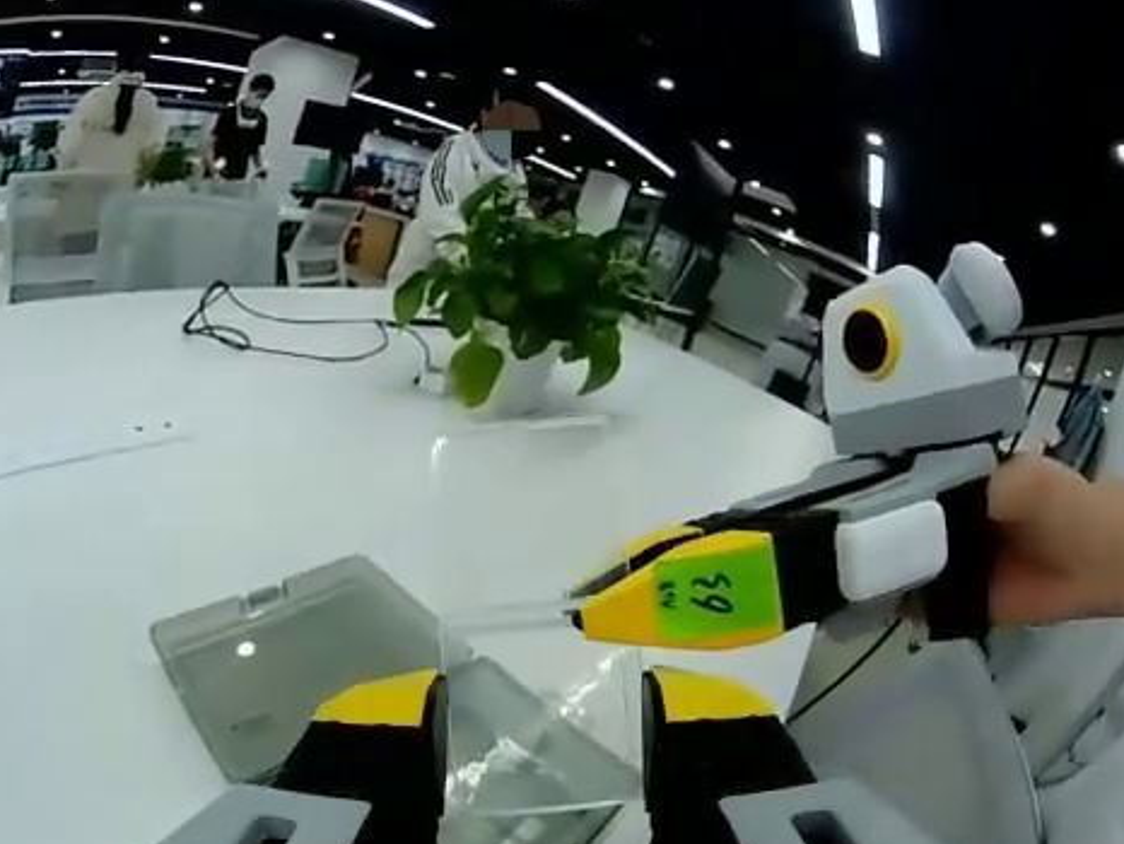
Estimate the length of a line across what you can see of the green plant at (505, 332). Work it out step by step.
Physical size ≈ 26.7 cm
Edge pixels: (458, 395), (582, 232)
Apparent size = √((582 - 458)² + (395 - 232)²) = 205 px
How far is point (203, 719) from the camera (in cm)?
18.2
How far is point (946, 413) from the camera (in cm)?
12.3
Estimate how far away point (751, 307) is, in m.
5.253
